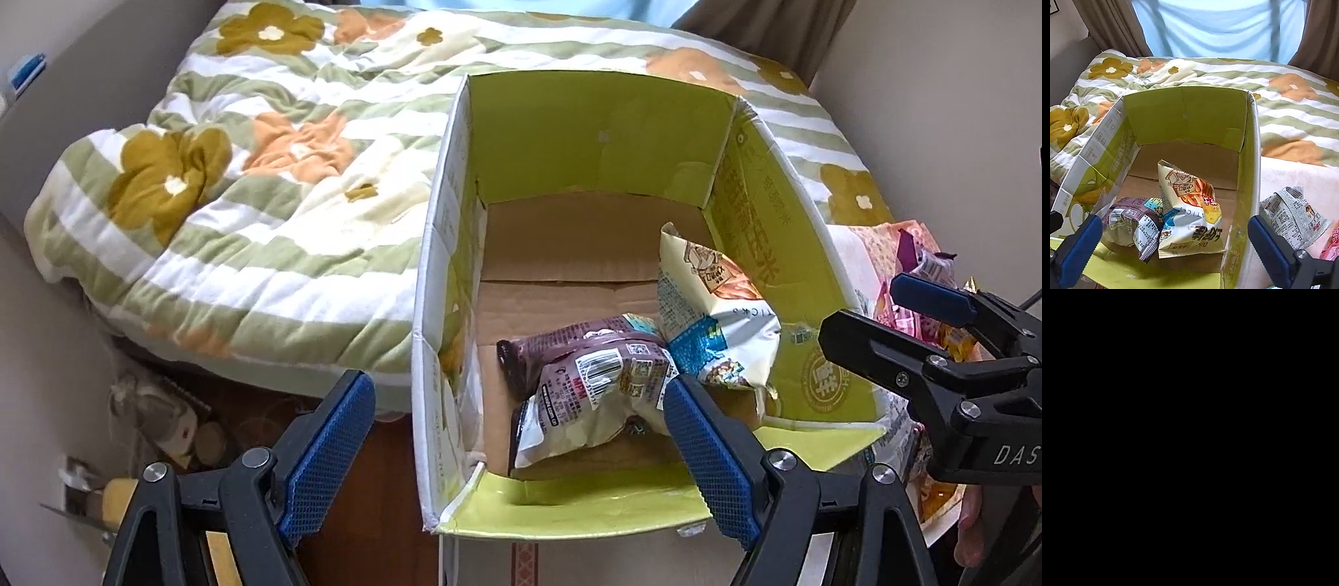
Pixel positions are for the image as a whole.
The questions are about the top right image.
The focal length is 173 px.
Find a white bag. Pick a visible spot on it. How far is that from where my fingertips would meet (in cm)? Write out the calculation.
Where the fingertips would meet: pixel (1174, 215), depth ≈ 12.9 cm
White bag: pixel (1190, 215), depth ≈ 18.6 cm
Forward = object depth - fingertip depth = 18.6 - 12.9 = 5.7 cm
Right of the fingertips ≈ 1.8 cm
Down from the fingertips ≈ 1.6 cm
Total distance = sqrt(forward^2 + right^2 + down^2) = sqrt(5.7^2 + 1.8^2 + 1.6^2) = 6.2 cm
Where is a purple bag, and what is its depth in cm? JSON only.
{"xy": [1131, 223], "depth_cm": 21.1}
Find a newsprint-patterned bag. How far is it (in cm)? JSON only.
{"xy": [1291, 215], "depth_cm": 18.4}
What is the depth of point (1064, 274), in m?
0.056
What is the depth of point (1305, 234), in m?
0.168
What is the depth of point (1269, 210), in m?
0.213
